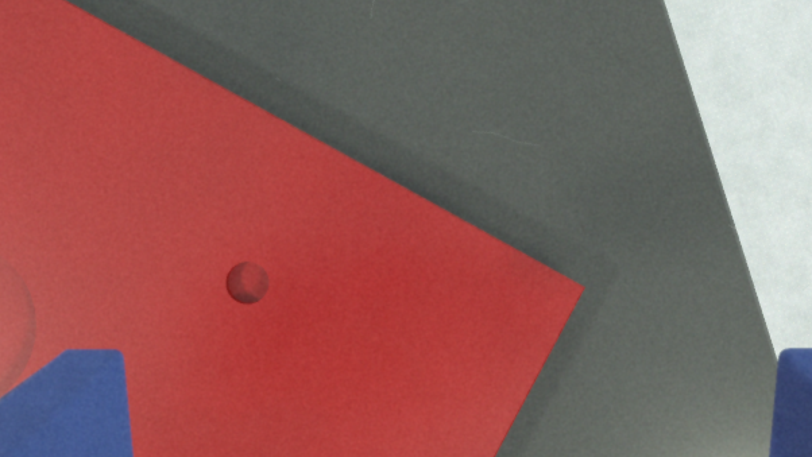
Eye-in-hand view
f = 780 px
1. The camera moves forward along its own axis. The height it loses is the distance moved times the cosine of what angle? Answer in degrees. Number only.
2
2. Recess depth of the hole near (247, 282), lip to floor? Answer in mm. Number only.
3
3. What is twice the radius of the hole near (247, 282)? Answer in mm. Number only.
11
